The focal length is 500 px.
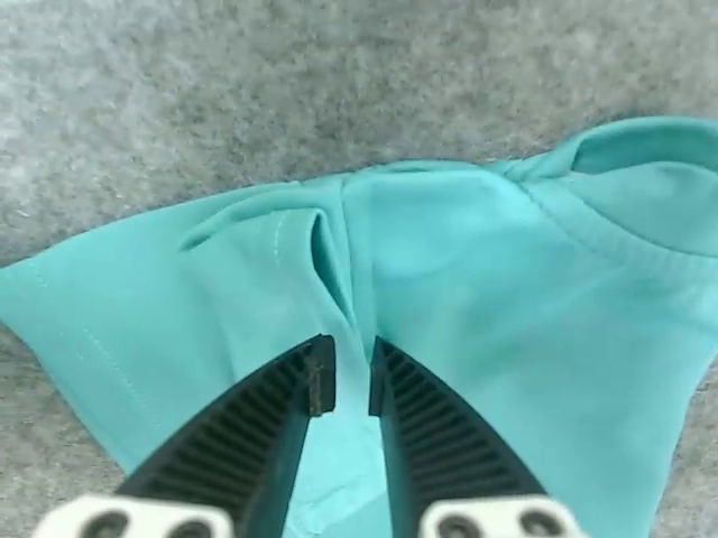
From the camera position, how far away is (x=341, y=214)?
134 millimetres

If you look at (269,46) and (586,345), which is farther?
(586,345)

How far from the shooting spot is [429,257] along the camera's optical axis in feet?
0.461

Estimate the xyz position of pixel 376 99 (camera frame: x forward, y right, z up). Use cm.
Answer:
(13.5, 0.2, 4.6)

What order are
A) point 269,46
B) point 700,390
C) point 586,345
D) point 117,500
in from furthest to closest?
1. point 700,390
2. point 586,345
3. point 269,46
4. point 117,500

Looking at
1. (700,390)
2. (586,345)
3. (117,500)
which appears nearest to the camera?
(117,500)

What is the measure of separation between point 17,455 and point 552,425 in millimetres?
189

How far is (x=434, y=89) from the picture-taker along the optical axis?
0.134 m

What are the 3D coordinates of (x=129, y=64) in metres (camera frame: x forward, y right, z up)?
(0.130, -0.062, 0.053)

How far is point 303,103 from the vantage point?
0.136 meters

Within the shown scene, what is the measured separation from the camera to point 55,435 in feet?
0.594

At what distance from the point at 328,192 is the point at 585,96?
73 millimetres

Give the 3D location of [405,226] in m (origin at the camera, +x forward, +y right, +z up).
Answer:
(0.136, 0.009, 0.012)

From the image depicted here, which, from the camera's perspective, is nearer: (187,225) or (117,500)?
(117,500)

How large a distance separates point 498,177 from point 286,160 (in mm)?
58

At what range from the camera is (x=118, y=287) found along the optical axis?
155mm

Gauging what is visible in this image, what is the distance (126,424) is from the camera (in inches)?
7.13

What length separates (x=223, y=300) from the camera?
0.480 ft

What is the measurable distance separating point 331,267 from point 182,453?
6.3cm

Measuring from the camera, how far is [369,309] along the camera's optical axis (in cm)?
14.6

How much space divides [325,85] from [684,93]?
95 mm

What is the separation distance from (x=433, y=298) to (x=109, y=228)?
9.6 cm
